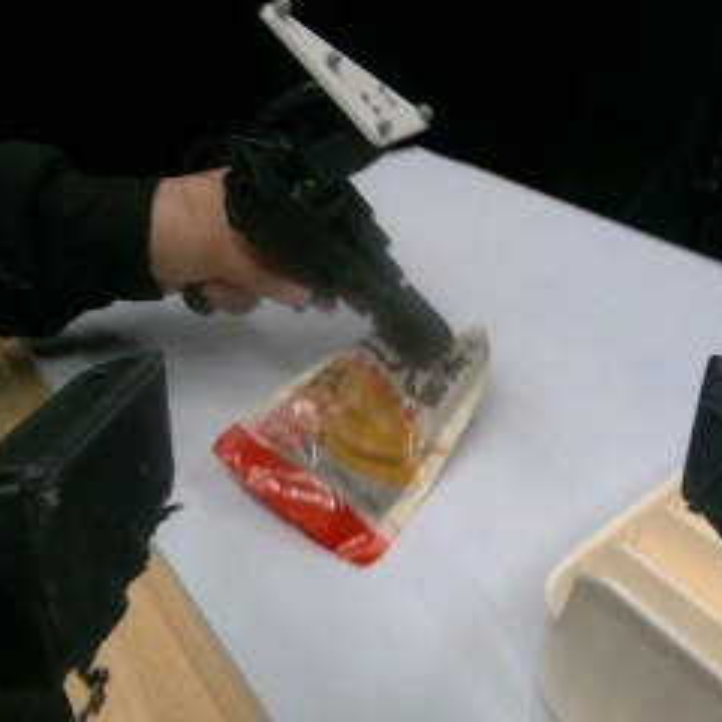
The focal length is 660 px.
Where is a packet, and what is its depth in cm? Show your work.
Position in the image: (338, 449)
Opposite edges: (311, 371), (440, 465)
Span in the image = √((440 - 311)² + (465 - 371)²) = 160 px
Physical span ≈ 8.5 cm
Distance from the camera = focal length × physical span / span in the image = 660 × 8.5 / 160 = 35.1 cm
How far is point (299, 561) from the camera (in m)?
0.285
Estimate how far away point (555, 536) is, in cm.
29.8
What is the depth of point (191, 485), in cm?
32.2
